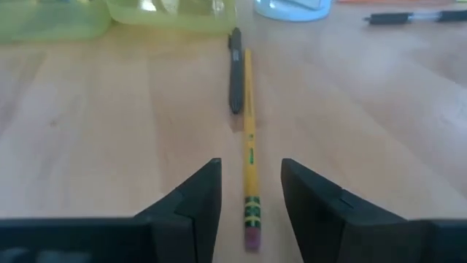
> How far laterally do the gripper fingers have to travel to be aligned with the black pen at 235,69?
Around 0.009 m left.
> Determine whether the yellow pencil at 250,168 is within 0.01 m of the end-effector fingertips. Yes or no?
No
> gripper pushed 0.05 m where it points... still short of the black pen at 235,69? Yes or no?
Yes
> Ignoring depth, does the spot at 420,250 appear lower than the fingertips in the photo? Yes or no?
Yes.
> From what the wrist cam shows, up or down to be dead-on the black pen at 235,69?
Direction: up.
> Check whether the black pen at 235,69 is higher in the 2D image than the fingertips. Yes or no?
Yes.
